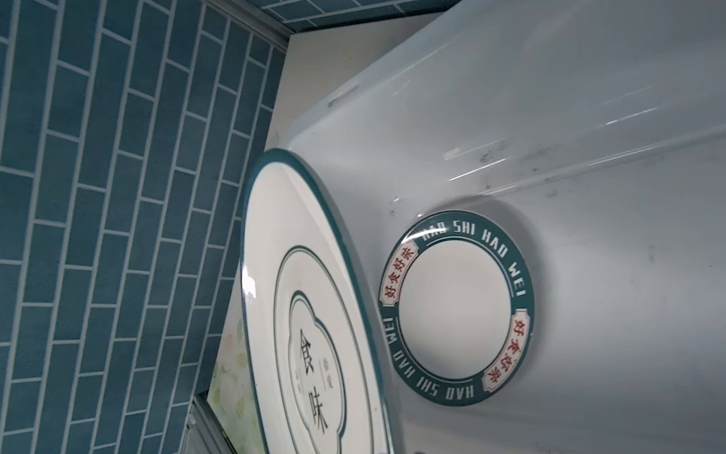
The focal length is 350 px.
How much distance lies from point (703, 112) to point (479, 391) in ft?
0.84

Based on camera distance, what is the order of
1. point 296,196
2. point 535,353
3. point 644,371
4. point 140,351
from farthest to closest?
point 140,351 → point 535,353 → point 644,371 → point 296,196

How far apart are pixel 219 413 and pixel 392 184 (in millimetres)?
578

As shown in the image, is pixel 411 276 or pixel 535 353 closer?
pixel 535 353

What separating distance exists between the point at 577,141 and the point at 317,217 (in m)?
0.26

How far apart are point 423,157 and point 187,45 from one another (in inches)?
19.83

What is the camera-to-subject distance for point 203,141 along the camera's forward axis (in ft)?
2.27

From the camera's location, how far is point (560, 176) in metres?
0.29

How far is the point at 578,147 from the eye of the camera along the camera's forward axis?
282 mm

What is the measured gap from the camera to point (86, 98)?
1.907 feet

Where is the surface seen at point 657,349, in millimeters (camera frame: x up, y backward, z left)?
(-81, -224, -209)

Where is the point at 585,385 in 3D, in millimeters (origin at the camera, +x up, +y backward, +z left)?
(-117, -251, -175)

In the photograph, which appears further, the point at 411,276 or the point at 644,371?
the point at 411,276

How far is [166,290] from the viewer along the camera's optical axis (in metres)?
0.71

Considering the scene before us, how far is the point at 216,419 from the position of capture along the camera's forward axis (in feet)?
2.38

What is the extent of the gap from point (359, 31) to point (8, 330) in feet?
2.23

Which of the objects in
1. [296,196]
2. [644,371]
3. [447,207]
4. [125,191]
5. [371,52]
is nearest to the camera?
[296,196]

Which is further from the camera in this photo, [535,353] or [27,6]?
[27,6]

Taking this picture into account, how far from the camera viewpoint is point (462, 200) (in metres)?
0.36

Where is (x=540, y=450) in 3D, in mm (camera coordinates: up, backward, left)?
(-173, -264, -148)

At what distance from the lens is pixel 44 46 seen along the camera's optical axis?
0.55 metres

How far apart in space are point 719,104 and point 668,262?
10.1 cm

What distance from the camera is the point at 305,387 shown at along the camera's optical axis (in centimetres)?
16.2
